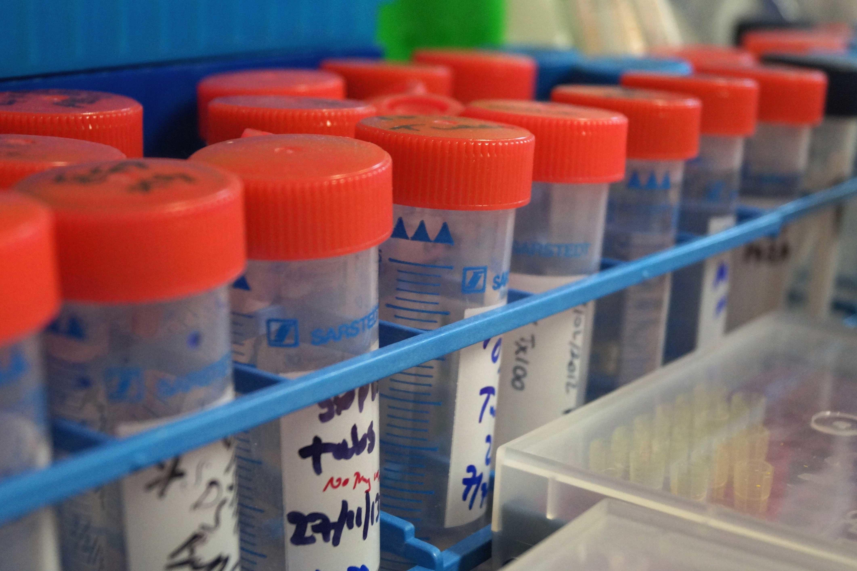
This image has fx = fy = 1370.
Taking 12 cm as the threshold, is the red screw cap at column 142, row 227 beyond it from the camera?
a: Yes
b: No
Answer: a
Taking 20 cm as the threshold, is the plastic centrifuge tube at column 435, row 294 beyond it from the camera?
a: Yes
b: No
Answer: a
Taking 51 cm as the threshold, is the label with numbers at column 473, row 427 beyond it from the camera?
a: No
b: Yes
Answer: a
